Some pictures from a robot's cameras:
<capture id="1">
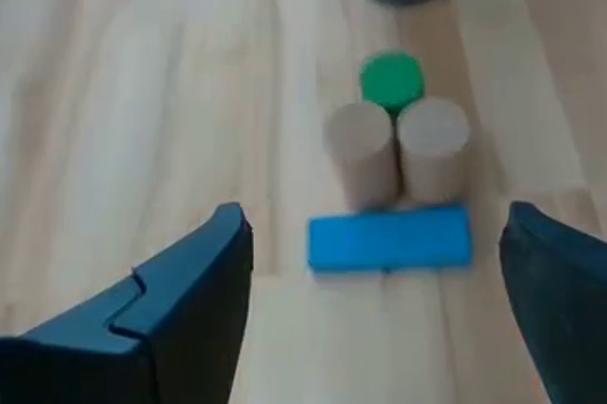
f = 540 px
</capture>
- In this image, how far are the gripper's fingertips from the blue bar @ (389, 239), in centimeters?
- About 14.6 cm
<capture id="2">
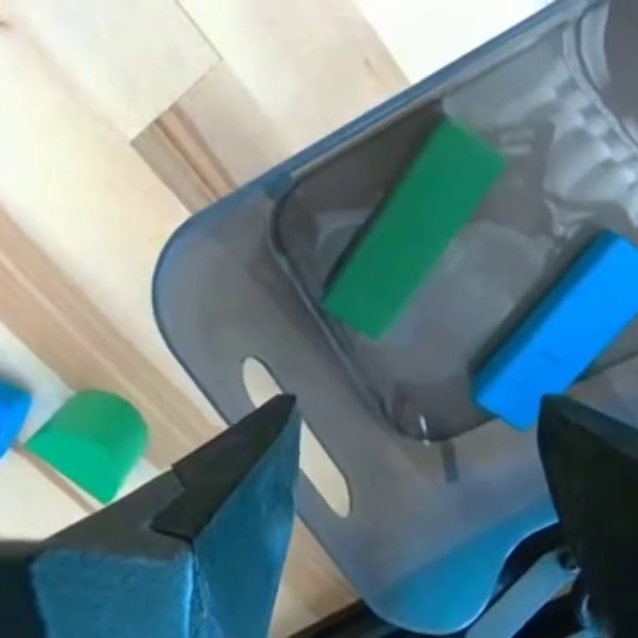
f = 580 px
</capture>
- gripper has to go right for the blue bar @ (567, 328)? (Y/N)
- Y
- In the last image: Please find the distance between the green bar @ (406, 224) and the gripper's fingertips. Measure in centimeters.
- About 9.1 cm
